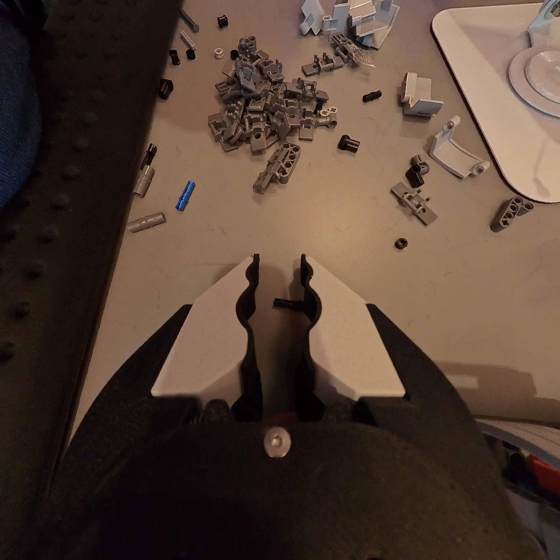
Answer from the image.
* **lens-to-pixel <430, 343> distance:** 0.149 m
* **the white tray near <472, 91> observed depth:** 0.207 m
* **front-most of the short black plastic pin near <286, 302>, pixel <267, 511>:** pixel <267, 511>
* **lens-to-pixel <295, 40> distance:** 0.225 m
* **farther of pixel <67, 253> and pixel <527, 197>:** pixel <527, 197>
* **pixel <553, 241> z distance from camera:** 0.171 m
